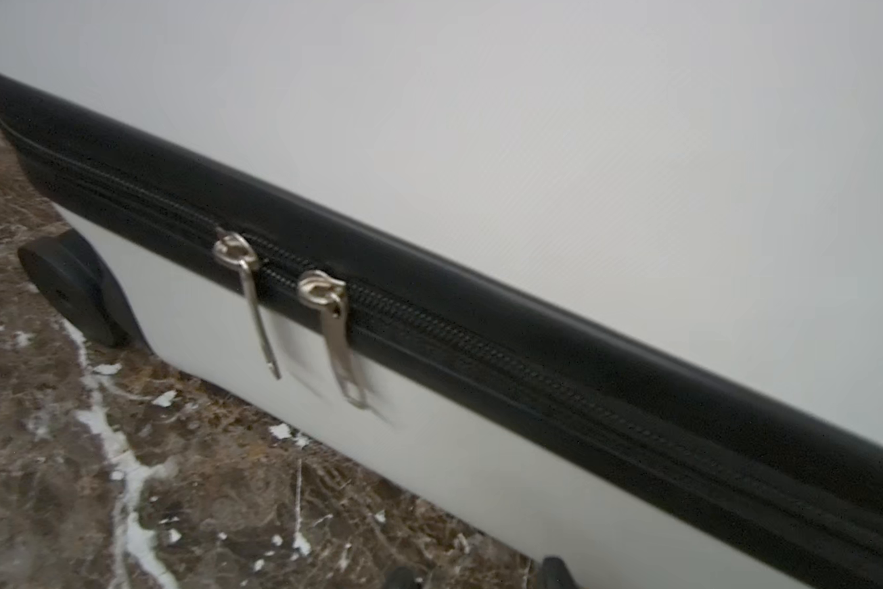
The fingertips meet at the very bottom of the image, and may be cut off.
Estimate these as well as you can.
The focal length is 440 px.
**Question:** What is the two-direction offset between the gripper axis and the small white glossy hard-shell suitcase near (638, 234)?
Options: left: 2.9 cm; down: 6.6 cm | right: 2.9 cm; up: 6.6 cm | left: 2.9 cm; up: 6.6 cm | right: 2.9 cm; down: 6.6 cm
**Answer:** right: 2.9 cm; up: 6.6 cm

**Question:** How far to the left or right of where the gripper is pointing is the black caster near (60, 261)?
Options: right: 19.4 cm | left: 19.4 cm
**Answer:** left: 19.4 cm

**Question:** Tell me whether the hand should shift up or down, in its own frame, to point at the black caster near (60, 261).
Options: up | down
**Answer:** up

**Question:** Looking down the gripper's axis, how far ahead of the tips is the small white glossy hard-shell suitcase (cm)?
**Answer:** 1.9 cm

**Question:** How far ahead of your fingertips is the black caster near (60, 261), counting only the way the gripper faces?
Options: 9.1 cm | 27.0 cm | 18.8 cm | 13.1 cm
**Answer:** 13.1 cm

